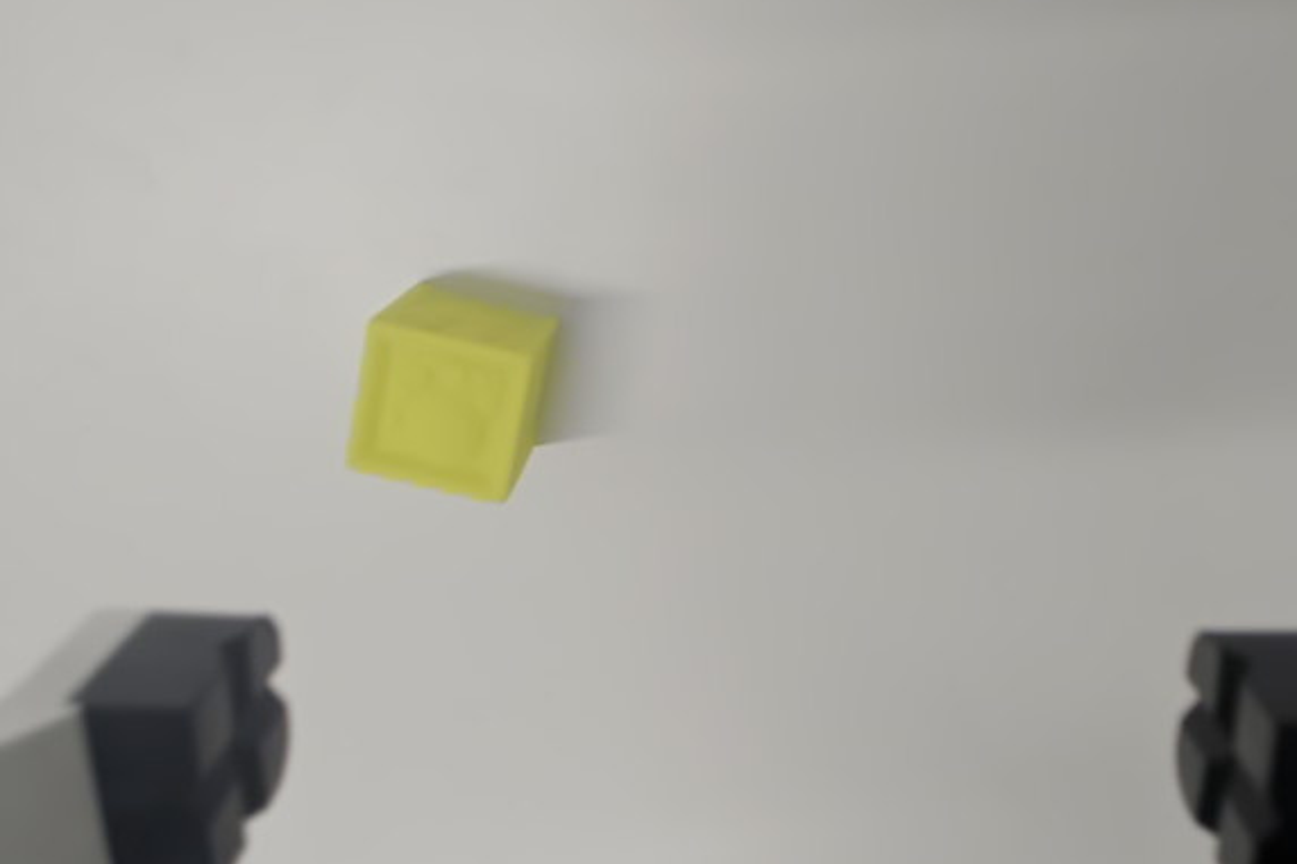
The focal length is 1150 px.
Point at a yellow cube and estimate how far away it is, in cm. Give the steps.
Location: (450, 393)
Endpoints: (429, 485), (471, 299)
Apparent span = √((471 − 429)² + (485 − 299)²) = 191 px
Actual span ≈ 6.9 cm
Distance = focal length × actual span / apparent span = 1150 × 6.9 / 191 = 41.5 cm
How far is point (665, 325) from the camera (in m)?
0.424
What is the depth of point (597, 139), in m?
0.405
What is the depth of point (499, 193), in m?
0.412
